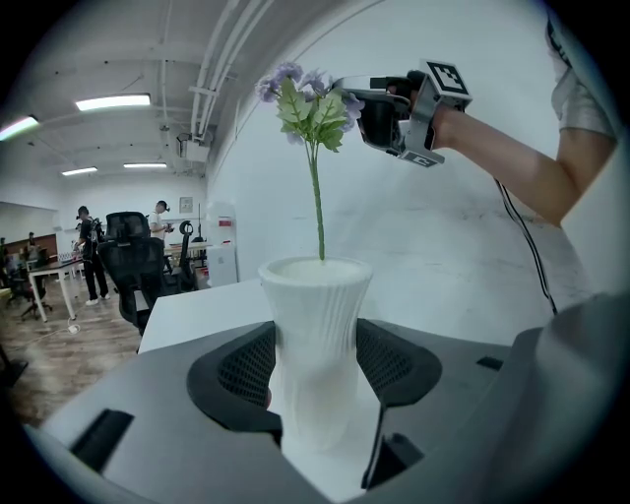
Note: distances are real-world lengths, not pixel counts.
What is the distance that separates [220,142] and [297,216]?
372.1 cm

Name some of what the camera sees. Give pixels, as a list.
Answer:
- white ribbed vase (315, 326)

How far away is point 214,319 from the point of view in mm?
396

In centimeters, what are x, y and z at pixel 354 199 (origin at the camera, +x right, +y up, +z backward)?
(12.8, 16.7, -45.4)

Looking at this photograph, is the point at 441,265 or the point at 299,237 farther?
the point at 299,237

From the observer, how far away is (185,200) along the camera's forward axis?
13.999 feet

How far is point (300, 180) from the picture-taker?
0.642 meters

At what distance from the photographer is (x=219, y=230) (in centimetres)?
143.4

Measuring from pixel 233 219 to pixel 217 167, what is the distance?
85.26 inches

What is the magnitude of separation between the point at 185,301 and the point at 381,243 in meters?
0.751

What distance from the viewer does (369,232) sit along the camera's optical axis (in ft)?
1.409

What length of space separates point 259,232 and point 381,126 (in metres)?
0.987

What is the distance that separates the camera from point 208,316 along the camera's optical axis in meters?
0.406

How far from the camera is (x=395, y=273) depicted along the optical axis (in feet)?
1.254

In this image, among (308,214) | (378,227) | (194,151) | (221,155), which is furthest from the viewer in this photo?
(194,151)

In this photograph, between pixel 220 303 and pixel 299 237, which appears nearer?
pixel 220 303

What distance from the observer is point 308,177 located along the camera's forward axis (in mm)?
603

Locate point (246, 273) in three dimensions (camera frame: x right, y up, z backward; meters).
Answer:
(-0.653, -0.211, -1.343)
